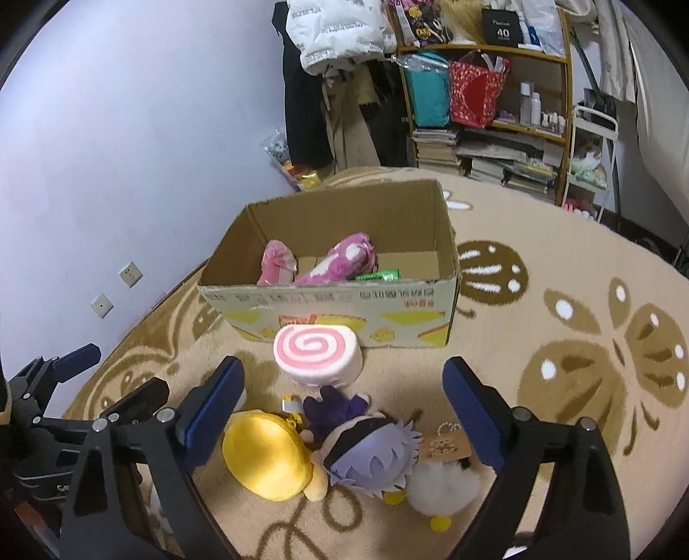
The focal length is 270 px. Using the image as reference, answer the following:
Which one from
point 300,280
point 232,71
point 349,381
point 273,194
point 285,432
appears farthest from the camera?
point 273,194

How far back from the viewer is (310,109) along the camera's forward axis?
921 mm

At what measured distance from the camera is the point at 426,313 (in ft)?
0.70

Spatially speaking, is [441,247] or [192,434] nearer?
[192,434]

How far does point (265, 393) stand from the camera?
26.4 cm

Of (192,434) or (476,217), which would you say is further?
(476,217)

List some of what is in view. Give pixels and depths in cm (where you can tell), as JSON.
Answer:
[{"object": "open cardboard box", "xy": [344, 301], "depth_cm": 21.4}, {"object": "purple-haired doll", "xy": [370, 452], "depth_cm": 16.4}, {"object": "green packet", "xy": [379, 275]}, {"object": "pink swirl roll plush", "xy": [318, 349], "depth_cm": 23.2}, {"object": "yellow plush", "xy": [267, 456], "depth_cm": 17.8}, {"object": "crowded wooden shelf", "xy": [527, 130], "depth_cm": 68.7}]

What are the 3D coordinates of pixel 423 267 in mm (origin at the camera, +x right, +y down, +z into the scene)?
(100, -23, 326)

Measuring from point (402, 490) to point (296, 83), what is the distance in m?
1.24

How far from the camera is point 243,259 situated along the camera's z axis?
12.68 inches

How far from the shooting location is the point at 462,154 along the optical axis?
3.090 ft

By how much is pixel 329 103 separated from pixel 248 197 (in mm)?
593

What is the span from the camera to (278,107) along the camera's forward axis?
1.07m

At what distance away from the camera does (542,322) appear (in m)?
0.24

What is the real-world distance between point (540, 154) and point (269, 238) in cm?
111.0

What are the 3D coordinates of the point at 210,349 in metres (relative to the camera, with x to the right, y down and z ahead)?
(-0.179, 0.085, 0.317)

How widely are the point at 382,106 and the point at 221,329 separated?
3.824 ft

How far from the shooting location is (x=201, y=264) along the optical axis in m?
1.16
